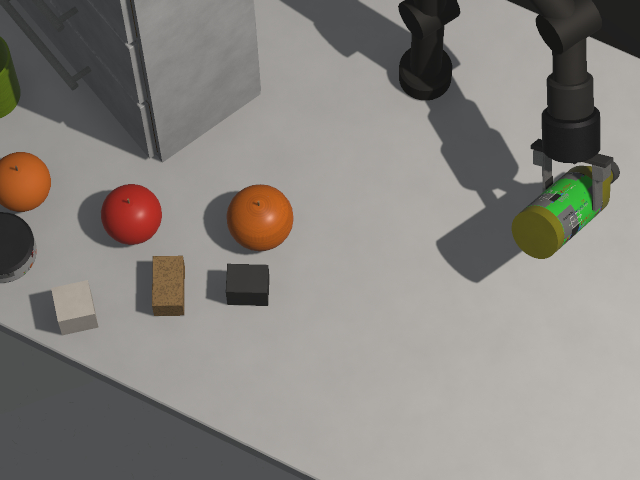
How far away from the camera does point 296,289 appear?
2.892 meters

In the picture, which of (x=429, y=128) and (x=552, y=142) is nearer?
(x=552, y=142)

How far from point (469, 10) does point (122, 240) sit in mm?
559

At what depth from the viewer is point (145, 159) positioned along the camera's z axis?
9.733ft

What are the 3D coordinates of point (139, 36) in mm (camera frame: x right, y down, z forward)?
(-206, -233, 2660)

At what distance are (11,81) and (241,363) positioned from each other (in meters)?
0.468

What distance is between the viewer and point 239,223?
2.858 meters

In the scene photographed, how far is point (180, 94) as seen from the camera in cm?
284.5

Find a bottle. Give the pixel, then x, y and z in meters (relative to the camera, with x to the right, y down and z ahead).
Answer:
(559,212), at (0.280, -0.032, 2.719)

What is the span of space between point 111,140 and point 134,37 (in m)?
0.327

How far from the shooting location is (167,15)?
266.1 cm

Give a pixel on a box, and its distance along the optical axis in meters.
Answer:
(168, 286), 2.858 meters

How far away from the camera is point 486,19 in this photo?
3041 millimetres

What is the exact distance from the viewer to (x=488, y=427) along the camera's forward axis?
2.817m

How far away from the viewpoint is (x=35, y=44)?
2.941 m

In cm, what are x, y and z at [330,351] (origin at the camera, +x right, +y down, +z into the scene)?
(1.3, 13.7, 285.9)

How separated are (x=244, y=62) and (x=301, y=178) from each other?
0.556ft

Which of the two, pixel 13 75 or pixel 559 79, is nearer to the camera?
pixel 559 79
